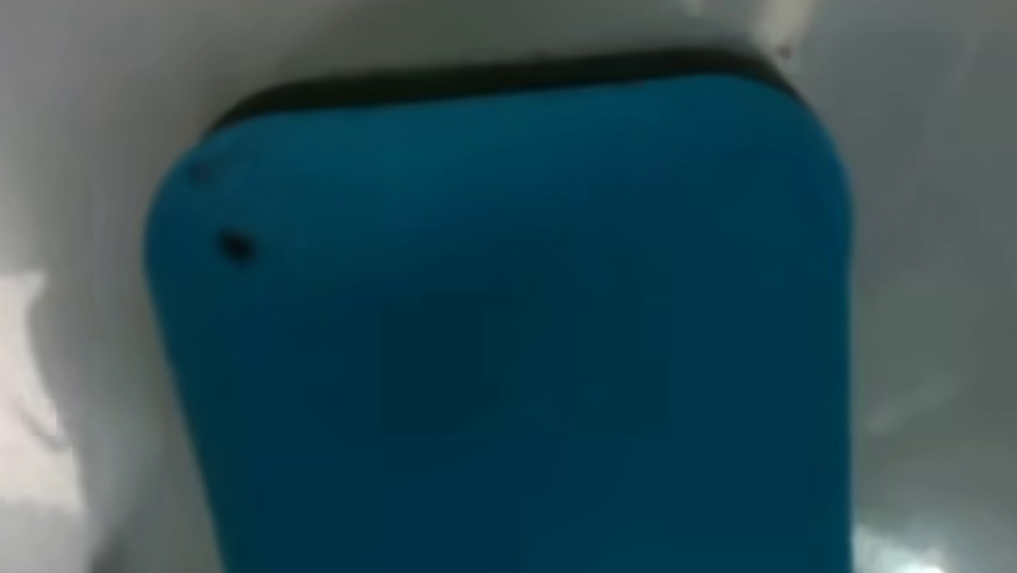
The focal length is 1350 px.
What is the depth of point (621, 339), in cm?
10.5
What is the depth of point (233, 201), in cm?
9.9
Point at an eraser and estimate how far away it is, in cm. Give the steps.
Pixel: (513, 513)
Edge pixels: (210, 502), (848, 496)
Span in pixels = sqrt((848 - 210)**2 + (502 - 496)**2) = 638 px
True span ~ 5.1 cm
Distance = focal length * true span / span in pixels = 1350 * 5.1 / 638 = 10.8 cm
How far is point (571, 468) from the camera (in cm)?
10.8
